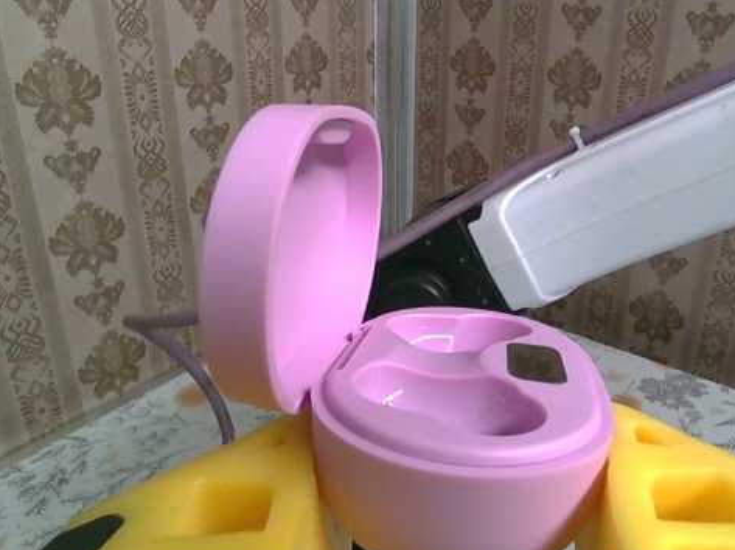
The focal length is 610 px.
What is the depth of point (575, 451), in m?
0.071
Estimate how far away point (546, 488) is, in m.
0.068
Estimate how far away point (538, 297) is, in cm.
27.3
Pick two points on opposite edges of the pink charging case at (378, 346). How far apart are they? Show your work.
Physical span ~ 6.1 cm
Opposite edges: (220, 173), (563, 548)
Span in pixels = sqrt((563 - 220)**2 + (548 - 173)**2) = 508 px
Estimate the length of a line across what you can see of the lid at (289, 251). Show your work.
Physical span ~ 3.9 cm
Opposite edges: (270, 405), (307, 106)
Span in pixels = sqrt((307 - 270)**2 + (405 - 106)**2) = 301 px
